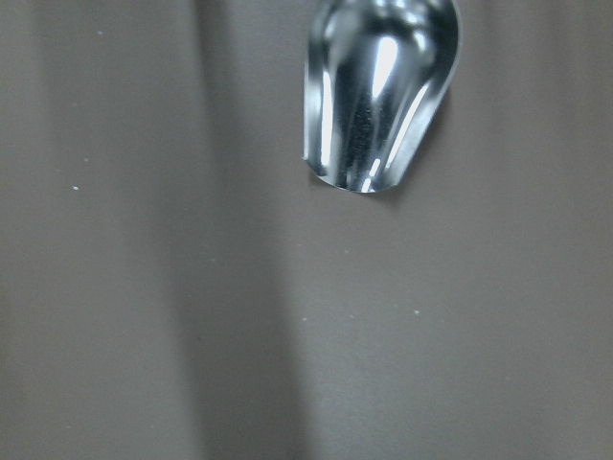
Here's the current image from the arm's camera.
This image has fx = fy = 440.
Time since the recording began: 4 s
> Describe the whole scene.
A shiny metal scoop-shaped object lies near the top of a plain grey-brown surface, partly cut off by the top edge. The surface has small pale specks and a broad, soft shadow running down it. Nothing else distinct is in view.
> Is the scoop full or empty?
The scoop looks empty.
> Can you estimate how far the metal scoop located at (382, 91) is from the spot at pixel (532, 127)? Report lengths in meters.
About 0.112 metres
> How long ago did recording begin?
Recording began 4 seconds ago.
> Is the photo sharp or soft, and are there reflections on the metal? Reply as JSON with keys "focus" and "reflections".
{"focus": "soft", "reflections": true}
